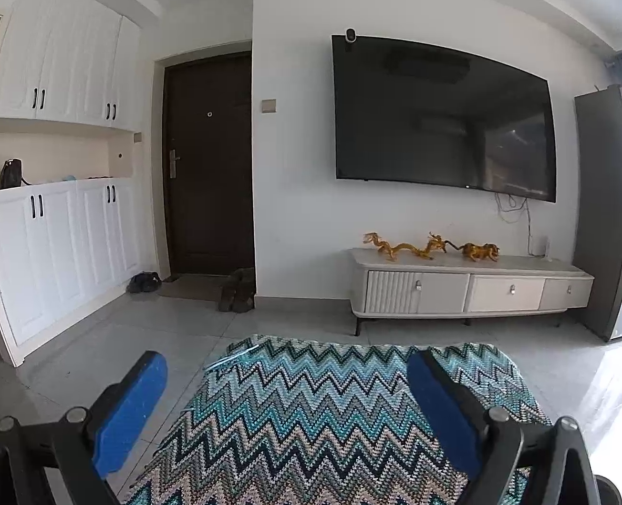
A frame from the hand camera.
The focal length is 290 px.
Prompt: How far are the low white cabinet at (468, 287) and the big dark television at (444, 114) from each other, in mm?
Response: 995 millimetres

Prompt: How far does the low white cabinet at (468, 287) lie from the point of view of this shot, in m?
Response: 1.431 metres

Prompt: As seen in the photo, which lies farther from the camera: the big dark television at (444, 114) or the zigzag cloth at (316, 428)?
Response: the big dark television

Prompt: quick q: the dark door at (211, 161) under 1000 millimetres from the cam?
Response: nope

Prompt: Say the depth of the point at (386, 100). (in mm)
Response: 1453 millimetres

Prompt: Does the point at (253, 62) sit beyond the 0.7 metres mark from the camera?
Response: yep

